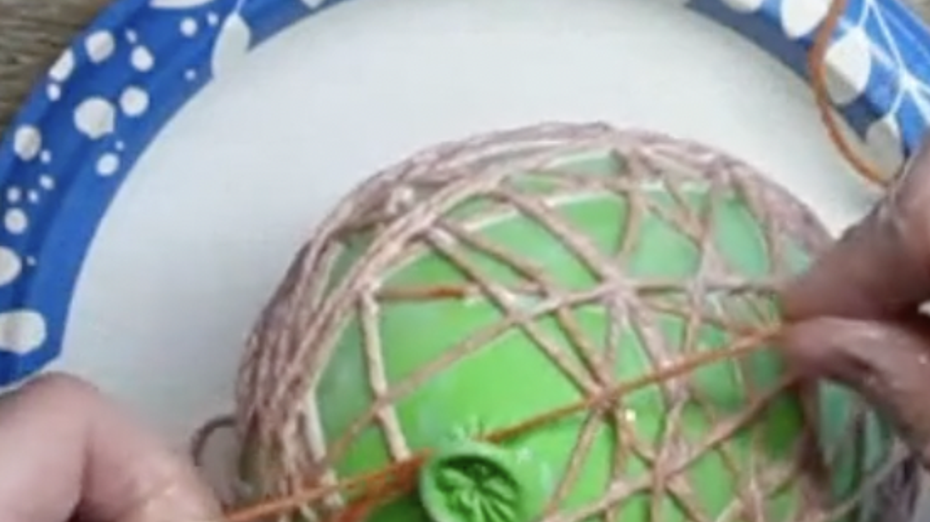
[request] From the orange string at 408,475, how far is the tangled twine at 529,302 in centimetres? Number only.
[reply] 3.8
